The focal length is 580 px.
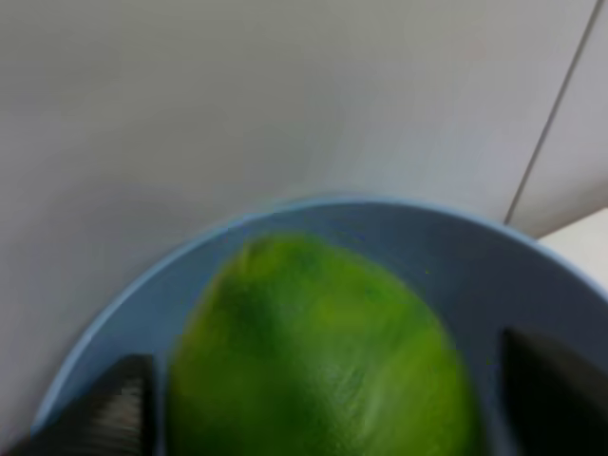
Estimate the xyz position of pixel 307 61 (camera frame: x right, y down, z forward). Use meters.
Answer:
(0.001, -0.046, 0.162)

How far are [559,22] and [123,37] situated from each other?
0.15 m

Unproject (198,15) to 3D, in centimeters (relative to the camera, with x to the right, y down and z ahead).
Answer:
(-2.5, -5.1, 14.1)

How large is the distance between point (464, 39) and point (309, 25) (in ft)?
0.19

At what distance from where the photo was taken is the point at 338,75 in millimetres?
170

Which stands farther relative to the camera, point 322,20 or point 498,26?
point 498,26

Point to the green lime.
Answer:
[323,357]

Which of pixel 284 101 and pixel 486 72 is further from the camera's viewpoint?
pixel 486 72

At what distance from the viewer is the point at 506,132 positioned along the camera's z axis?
8.72 inches

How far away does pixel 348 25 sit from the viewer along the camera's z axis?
162 mm

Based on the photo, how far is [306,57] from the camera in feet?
0.53

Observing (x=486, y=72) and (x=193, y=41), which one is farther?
(x=486, y=72)

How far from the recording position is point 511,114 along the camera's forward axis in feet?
0.71

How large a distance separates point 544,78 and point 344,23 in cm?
9.3

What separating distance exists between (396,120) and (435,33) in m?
0.03

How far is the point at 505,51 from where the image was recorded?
196 millimetres

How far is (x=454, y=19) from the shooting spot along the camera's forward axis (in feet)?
0.58

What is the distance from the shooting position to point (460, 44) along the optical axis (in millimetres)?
185
